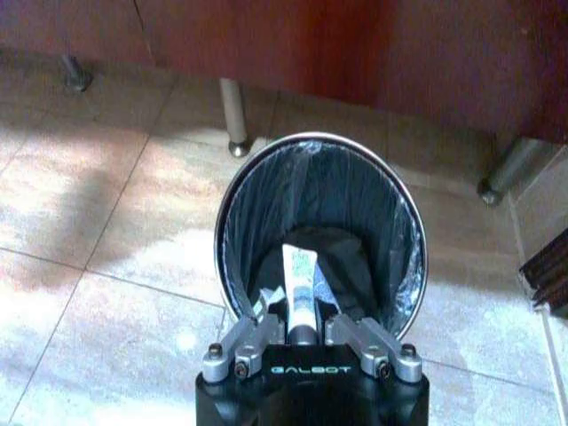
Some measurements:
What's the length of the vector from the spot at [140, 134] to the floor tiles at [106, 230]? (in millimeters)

231 mm.

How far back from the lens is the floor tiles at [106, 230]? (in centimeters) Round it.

67 cm.

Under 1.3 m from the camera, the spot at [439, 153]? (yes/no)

Yes.

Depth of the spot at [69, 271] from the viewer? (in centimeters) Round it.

62 cm.

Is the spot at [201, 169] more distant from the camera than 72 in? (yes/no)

No.

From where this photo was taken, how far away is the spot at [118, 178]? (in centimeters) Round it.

73 cm.

